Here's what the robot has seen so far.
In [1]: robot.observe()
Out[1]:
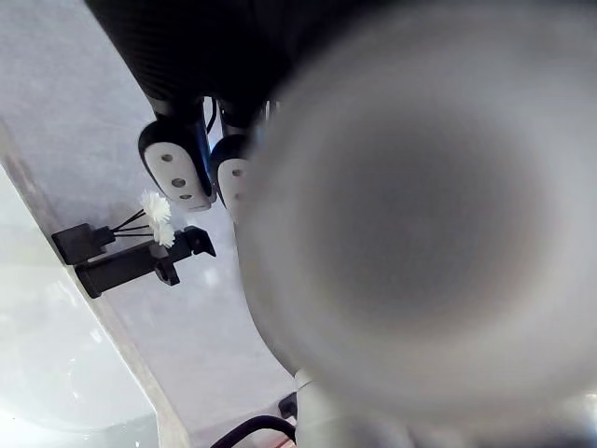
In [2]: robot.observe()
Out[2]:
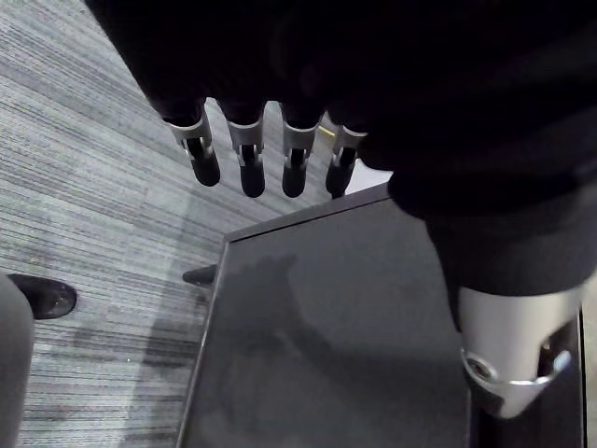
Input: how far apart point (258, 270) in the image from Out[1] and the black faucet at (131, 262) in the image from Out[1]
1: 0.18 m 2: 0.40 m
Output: 2
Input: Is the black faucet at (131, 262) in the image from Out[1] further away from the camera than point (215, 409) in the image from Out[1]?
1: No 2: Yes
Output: 1
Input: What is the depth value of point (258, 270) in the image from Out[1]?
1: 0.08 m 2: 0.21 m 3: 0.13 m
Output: 1
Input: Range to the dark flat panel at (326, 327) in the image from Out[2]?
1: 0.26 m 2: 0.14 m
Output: 1
